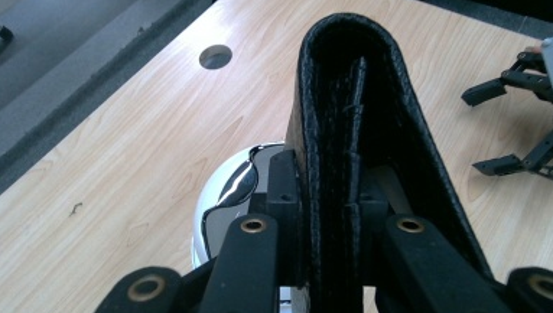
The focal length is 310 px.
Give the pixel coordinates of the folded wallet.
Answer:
(358, 130)

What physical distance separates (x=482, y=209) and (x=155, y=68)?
1.493ft

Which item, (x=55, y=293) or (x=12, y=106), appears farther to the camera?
(x=12, y=106)

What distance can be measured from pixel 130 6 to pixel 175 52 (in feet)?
4.17

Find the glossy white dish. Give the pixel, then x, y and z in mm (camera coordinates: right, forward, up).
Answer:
(228, 195), at (-35, 229, -28)

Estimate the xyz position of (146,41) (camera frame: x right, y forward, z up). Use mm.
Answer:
(-564, 1368, 502)

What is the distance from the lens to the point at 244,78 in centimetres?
43.5

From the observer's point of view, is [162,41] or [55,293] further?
[162,41]

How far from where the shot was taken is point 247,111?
0.41 m

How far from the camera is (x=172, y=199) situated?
36.1 centimetres

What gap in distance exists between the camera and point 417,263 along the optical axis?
61 mm

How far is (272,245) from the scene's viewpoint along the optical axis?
0.07 m

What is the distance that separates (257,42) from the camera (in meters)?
0.47

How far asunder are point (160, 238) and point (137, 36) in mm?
1305

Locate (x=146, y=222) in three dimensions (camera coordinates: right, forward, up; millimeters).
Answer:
(-145, 352, -74)

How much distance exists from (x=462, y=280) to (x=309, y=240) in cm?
3.4

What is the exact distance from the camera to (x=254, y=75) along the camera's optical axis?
435 millimetres

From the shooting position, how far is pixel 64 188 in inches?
15.14
